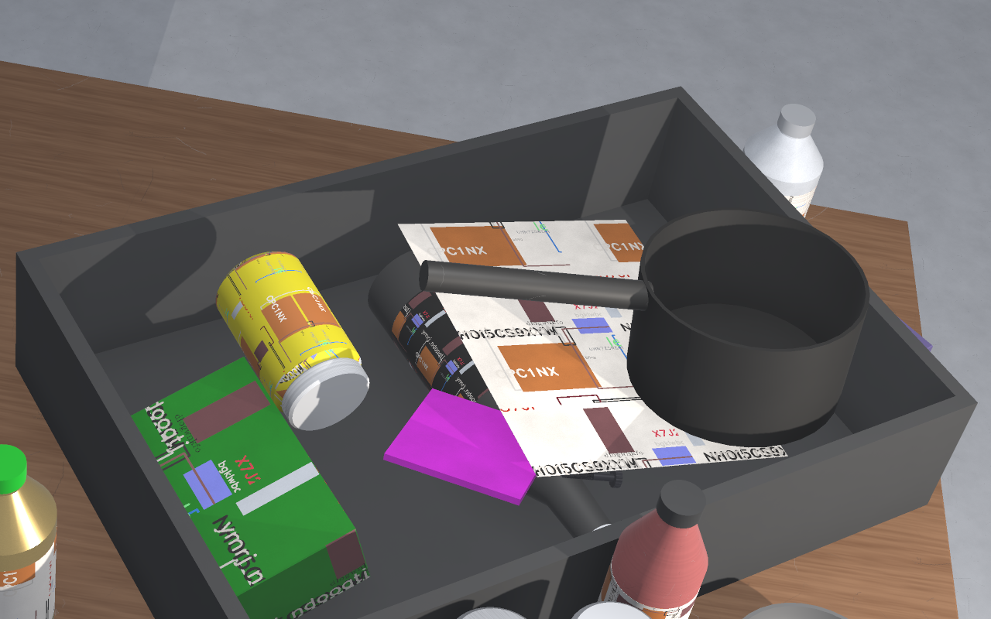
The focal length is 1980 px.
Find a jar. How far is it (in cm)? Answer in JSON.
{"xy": [292, 340], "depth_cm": 139.0}
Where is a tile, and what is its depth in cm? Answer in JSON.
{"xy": [464, 447], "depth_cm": 140.6}
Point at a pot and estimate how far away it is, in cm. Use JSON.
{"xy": [725, 299], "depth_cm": 157.1}
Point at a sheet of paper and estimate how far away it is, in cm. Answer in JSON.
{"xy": [562, 349], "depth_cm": 150.8}
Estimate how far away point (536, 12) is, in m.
3.325
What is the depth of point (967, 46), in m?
3.476
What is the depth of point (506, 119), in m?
3.105
